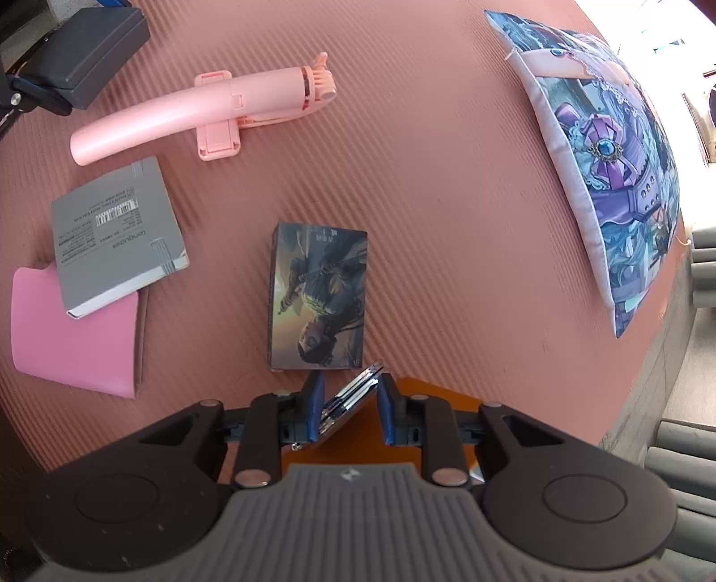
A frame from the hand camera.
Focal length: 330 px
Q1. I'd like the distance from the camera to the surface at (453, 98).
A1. 26.4 cm

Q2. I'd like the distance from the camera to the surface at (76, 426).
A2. 16.0 cm

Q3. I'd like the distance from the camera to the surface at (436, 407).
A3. 9.0 cm

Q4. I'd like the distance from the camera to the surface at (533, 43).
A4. 20.1 cm

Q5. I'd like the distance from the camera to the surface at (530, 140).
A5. 29.7 cm

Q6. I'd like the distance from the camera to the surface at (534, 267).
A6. 28.8 cm

